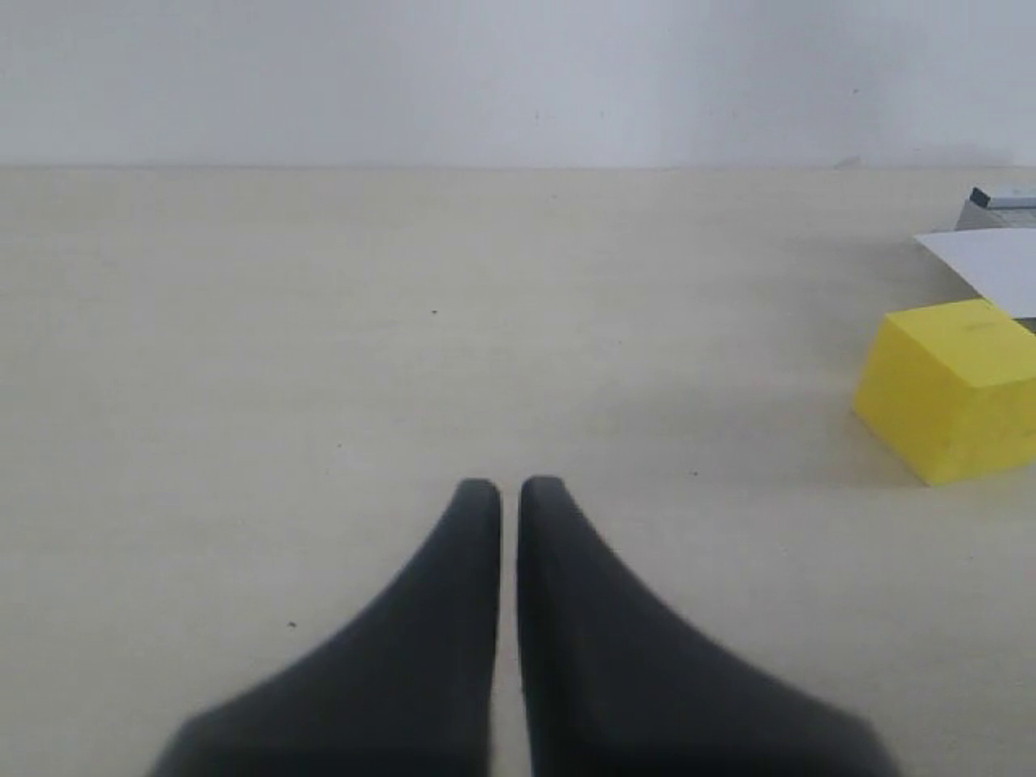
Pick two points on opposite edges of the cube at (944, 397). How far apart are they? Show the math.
Real size ≈ 8.6 cm
Endpoints: (944, 305), (944, 483)
Size in pixels = 483 − 305 = 178 px
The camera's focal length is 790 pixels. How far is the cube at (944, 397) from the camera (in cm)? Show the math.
Depth = focal length × real size ÷ size in pixels = 790 × 8.6 ÷ 178 = 38.2 cm
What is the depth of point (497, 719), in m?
0.28
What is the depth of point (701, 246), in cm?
57.8
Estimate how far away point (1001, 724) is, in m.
0.29
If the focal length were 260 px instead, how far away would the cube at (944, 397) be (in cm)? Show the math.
Depth = focal length × real size ÷ size in pixels = 260 × 8.6 ÷ 178 = 12.6 cm
